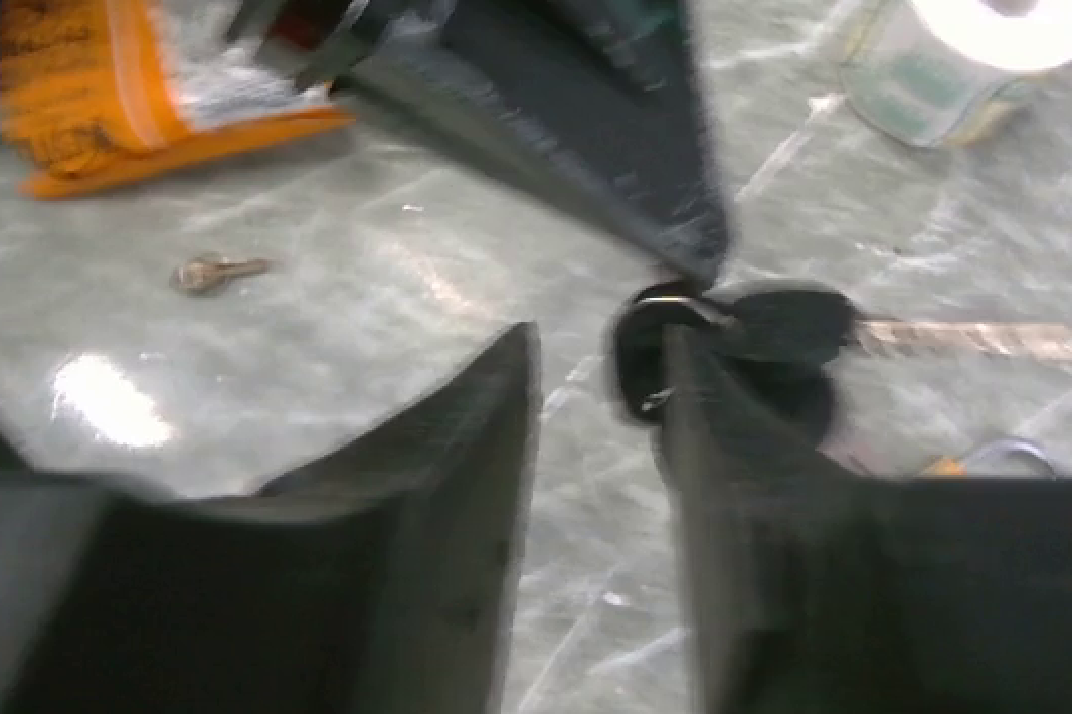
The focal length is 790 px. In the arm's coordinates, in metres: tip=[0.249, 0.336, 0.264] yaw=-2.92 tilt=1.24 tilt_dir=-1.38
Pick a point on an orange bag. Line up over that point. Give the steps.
Orange bag: at (123, 83)
Spot straight below the gripper: (581, 466)
Offset right in the picture ≈ -0.219 m
Offset up in the picture ≈ 0.165 m
Picture right, in the arm's axes = (cos(yaw), sin(yaw)) = (cos(-2.92), sin(-2.92)) = (-0.976, -0.220)
Picture up, in the arm's axes = (-sin(yaw), cos(yaw)) = (0.220, -0.976)
Move = offset right × picture right + offset up × picture up = -0.219 × (-0.976, -0.220) + 0.165 × (0.220, -0.976) = (0.250, -0.113) m
Goal = tip + move = (0.249, 0.336) + (0.250, -0.113) = (0.499, 0.223) m
Length of the move = √(0.250² + (-0.113)²) = 0.274 m
Lined up already (within 0.02 m)? 0.274 ≥ 0.02, so no
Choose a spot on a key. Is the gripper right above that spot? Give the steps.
Key: at (204, 274)
Spot straight below the gripper: (581, 466)
Offset right in the picture ≈ -0.191 m
Offset up in the picture ≈ 0.089 m
Picture right, in the arm's axes = (cos(yaw), sin(yaw)) = (cos(-2.92), sin(-2.92)) = (-0.976, -0.220)
Picture up, in the arm's axes = (-sin(yaw), cos(yaw)) = (0.220, -0.976)
Move = offset right × picture right + offset up × picture up = -0.191 × (-0.976, -0.220) + 0.089 × (0.220, -0.976) = (0.206, -0.045) m
Goal = tip + move = (0.249, 0.336) + (0.206, -0.045) = (0.455, 0.291) m
Length of the move = √(0.206² + (-0.045)²) = 0.211 m
Lined up (within 0.02 m)? 0.211 ≥ 0.02, so no
